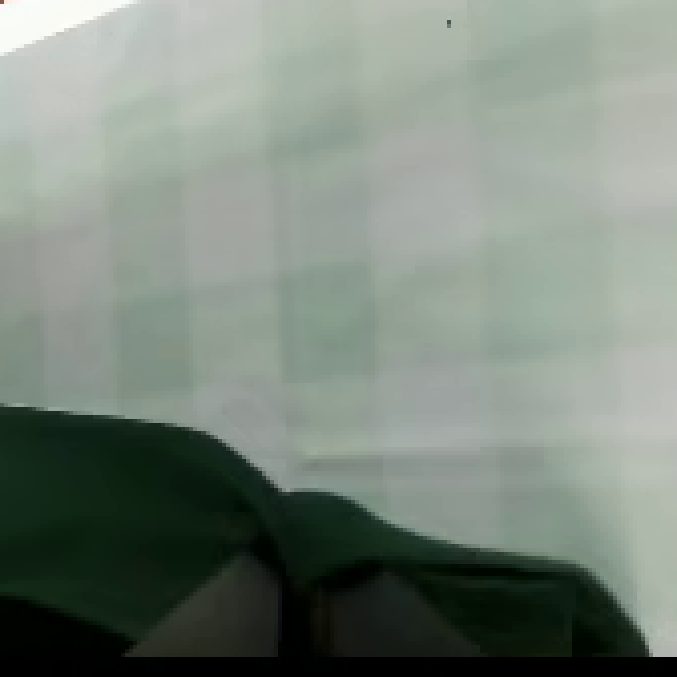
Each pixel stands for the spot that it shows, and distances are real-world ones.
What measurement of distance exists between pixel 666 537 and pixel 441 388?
0.080 m

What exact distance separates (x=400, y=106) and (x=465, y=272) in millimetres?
60

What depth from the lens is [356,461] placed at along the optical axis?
0.316 meters

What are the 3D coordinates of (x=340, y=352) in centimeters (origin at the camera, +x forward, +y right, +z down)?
(31.9, 0.1, 0.5)

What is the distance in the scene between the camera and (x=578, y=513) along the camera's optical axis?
11.02 inches

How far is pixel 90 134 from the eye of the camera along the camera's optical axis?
376mm

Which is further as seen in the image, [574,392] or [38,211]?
[38,211]

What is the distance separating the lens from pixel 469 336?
0.297 meters

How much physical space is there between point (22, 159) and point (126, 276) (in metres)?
0.080

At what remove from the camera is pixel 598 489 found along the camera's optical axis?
10.92 inches

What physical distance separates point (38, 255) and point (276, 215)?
121 millimetres

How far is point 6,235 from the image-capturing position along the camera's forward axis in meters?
0.401

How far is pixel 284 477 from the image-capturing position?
0.330 m

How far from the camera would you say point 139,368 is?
36.3cm

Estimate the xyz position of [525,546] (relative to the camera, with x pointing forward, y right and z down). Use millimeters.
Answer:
(287, 58, 64)

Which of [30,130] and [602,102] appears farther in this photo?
[30,130]

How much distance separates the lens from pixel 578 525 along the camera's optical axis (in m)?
0.280

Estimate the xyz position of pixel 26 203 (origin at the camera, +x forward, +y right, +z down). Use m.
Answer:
(0.395, -0.135, -0.058)

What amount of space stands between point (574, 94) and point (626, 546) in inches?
5.30

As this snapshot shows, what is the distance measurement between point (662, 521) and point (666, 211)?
8.9 cm
